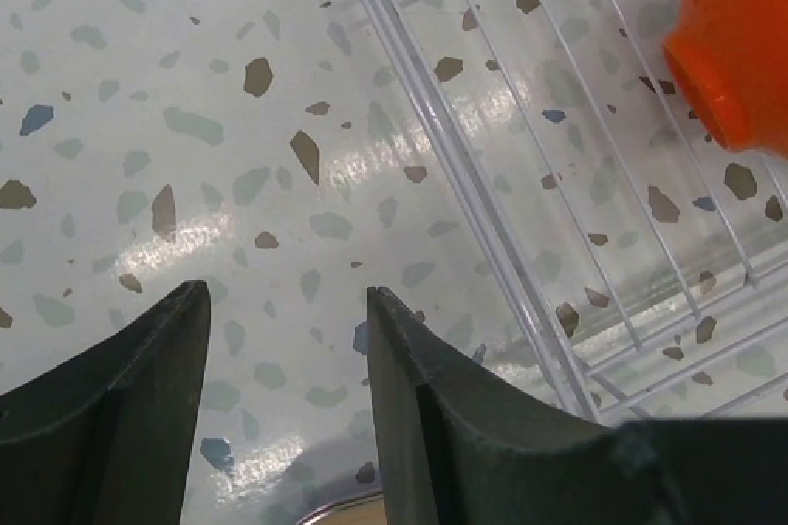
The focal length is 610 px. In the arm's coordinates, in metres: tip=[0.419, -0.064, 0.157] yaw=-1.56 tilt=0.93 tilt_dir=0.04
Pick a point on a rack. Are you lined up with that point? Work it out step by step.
Rack: pixel (621, 347)
Spot straight below the gripper: (308, 275)
Gap right in the image ≈ 0.150 m
Gap up in the image ≈ -0.035 m
Image right, in the arm's axes = (cos(yaw), sin(yaw)) = (cos(-1.56), sin(-1.56)) = (0.011, -1.000)
Image up, in the arm's axes = (-sin(yaw), cos(yaw)) = (1.000, 0.011)
Move = gap right * image right + gap up * image up = 0.150 * (0.011, -1.000) + (-0.035) * (1.000, 0.011) = (-0.033, -0.150) m
Target = tip + move = (0.419, -0.064) + (-0.033, -0.150) = (0.386, -0.214) m
Length of the move = sqrt((-0.033)^2 + (-0.150)^2) = 0.154 m
Lined up (within 0.02 m)? 0.154 >= 0.02, so no
